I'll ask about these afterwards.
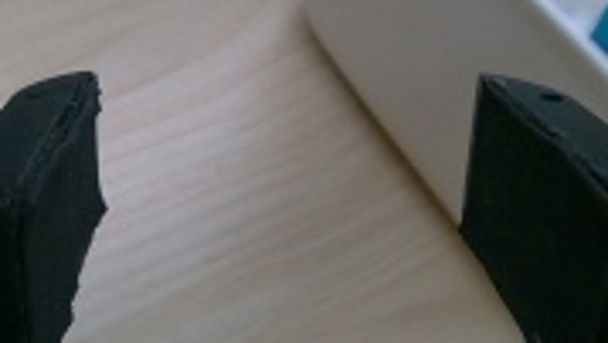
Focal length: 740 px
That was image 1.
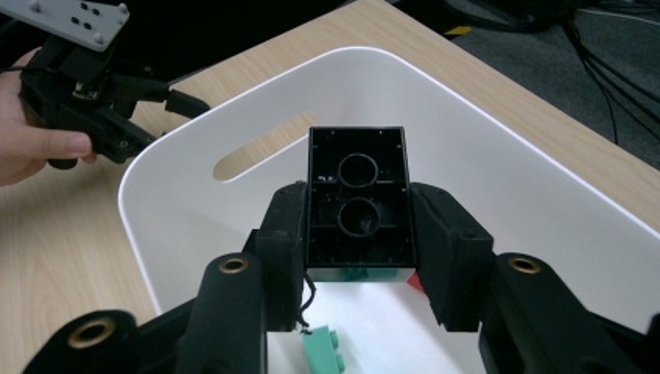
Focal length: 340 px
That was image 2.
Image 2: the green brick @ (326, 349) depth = 22.6 centimeters.
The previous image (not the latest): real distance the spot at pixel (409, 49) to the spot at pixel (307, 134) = 4.6 centimeters.
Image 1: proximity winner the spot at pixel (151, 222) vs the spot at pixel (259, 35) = The spot at pixel (151, 222).
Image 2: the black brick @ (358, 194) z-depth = 10.2 centimeters.
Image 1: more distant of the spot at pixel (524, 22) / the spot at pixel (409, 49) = The spot at pixel (409, 49).
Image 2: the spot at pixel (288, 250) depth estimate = 7.1 centimeters.
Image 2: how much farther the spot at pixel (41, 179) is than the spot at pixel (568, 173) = 20.4 centimeters.
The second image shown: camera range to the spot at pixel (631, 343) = 6.0 centimeters.
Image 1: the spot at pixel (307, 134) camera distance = 22.3 centimeters.
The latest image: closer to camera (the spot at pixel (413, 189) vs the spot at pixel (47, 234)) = The spot at pixel (413, 189).
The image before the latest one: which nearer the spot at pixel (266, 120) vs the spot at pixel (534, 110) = The spot at pixel (534, 110).
